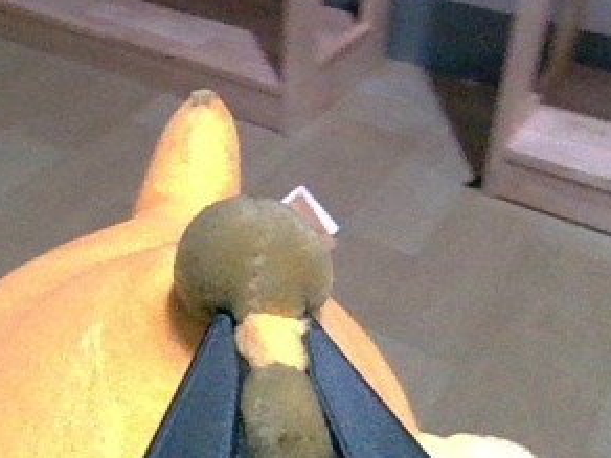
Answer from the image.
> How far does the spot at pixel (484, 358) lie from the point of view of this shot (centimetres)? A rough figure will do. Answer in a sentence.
The distance from the camera to the spot at pixel (484, 358) is 88 centimetres.
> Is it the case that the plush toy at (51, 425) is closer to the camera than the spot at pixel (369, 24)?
yes
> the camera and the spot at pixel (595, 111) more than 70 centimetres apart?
yes
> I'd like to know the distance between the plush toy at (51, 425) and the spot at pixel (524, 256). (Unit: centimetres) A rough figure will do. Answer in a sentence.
distance from the plush toy at (51, 425) to the spot at pixel (524, 256) is roughly 94 centimetres
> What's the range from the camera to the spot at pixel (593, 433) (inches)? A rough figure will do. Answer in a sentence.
Along the camera's viewing axis, the spot at pixel (593, 433) is 32 inches out.
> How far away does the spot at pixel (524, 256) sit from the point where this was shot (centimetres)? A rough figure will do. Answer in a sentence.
Looking through the camera, the spot at pixel (524, 256) is about 100 centimetres away.
